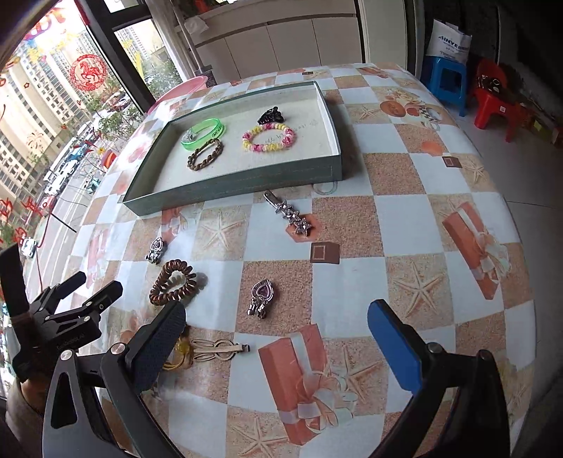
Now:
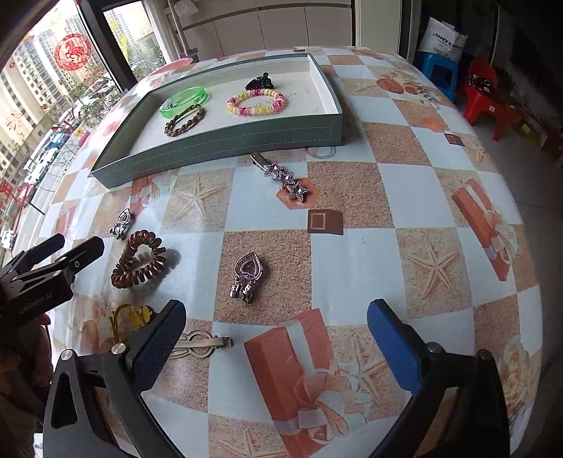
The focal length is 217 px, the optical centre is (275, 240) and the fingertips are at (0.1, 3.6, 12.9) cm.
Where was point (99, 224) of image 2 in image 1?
[133, 249]
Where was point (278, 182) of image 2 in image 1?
[287, 219]
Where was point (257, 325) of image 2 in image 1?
[269, 336]
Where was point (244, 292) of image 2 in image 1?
[259, 310]
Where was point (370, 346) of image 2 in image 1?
[356, 354]
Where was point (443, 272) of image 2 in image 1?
[427, 293]
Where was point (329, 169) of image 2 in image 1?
[331, 205]
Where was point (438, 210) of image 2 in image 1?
[427, 237]
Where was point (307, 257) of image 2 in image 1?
[308, 283]
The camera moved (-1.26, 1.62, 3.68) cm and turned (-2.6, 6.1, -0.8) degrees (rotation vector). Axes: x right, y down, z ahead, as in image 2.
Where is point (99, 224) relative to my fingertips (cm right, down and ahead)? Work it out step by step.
Same point in image 1: (133, 249)
Lens distortion: too large to triangulate
Depth by eye ≈ 19.1 cm
Right of the camera ≈ -20.6 cm
Down from the camera ≈ -1.9 cm
From the fingertips = (right, down, depth) − fingertips = (-20.6, -1.9, 19.1) − (0.1, 3.6, 12.9) = (-20.7, -5.5, 6.2) cm
Would the fingertips close on that exact spot? no
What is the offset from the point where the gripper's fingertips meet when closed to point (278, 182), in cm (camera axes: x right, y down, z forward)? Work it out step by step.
Same point in image 1: (287, 219)
Lens distortion: small
Without the rotation = (287, 219) rotated by (2.6, -6.1, 0.8) degrees = (264, 209)
Shift in y = 209 − 182 = 27 px
Pixels from centre = 209 − 240 = -31 px
Depth = (focal length × move down − pixels from centre × move ahead) / shift = (217 × 1.62 − (-31) × 3.68) / 27 = (351.54 − (-114.08)) / 27 = 465.62 / 27 = 17.2 cm
Right of the camera ≈ 0.2 cm
Down from the camera ≈ -4.8 cm
From the fingertips = (right, down, depth) − fingertips = (0.2, -4.8, 17.2) − (0.1, 3.6, 12.9) = (0.1, -8.4, 4.3) cm
Would the fingertips close on that exact spot? no
